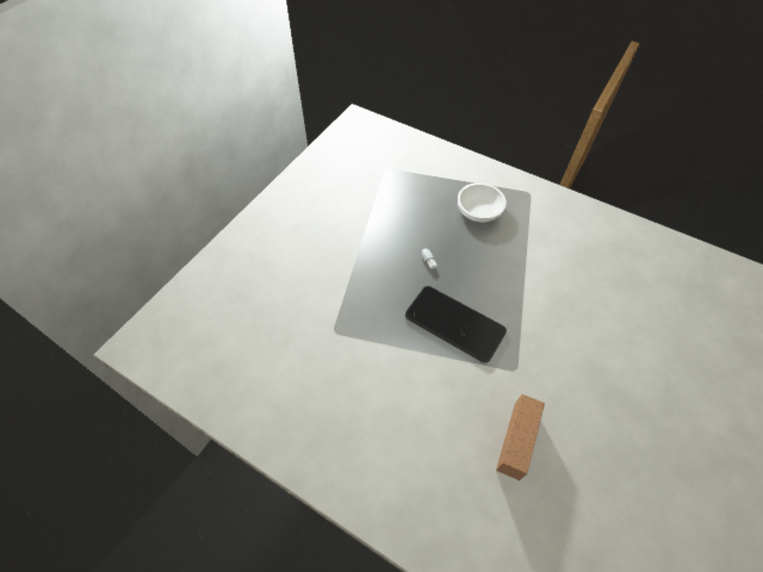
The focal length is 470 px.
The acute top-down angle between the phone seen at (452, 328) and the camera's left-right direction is 34°.
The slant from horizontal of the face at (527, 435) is 0°.
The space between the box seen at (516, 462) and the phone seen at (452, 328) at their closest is 0.071 m.
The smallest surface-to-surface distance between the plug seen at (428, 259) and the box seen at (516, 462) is 0.257 m.
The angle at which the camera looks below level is 56°.
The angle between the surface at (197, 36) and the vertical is 0°.
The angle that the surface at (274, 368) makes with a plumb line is 90°.
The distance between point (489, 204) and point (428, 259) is 0.184 m.
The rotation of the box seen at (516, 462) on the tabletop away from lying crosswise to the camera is 67°.
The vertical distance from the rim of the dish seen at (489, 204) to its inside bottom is 0.024 m.
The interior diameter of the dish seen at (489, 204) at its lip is 0.080 m.
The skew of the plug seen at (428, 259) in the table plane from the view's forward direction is 23°.
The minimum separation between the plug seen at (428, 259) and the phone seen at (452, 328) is 0.036 m.
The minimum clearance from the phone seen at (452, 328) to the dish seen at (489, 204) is 0.160 m.
